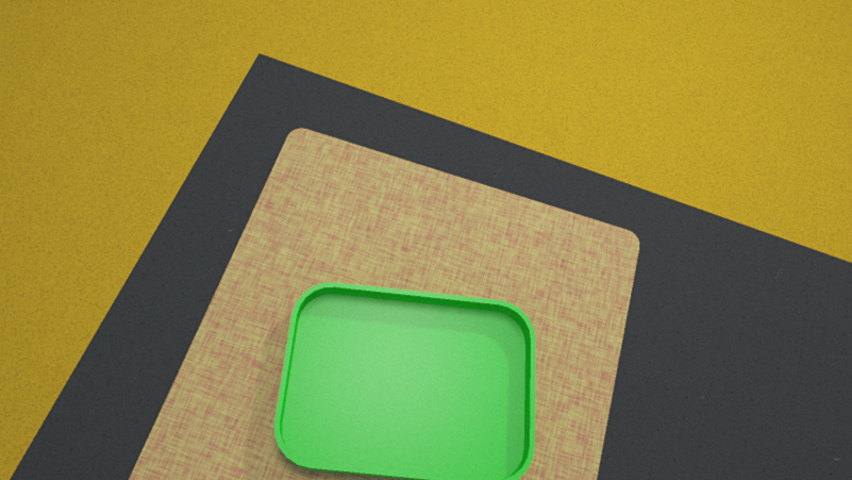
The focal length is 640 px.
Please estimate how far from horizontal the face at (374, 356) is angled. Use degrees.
0°.
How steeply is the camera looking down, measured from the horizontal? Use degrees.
66°.
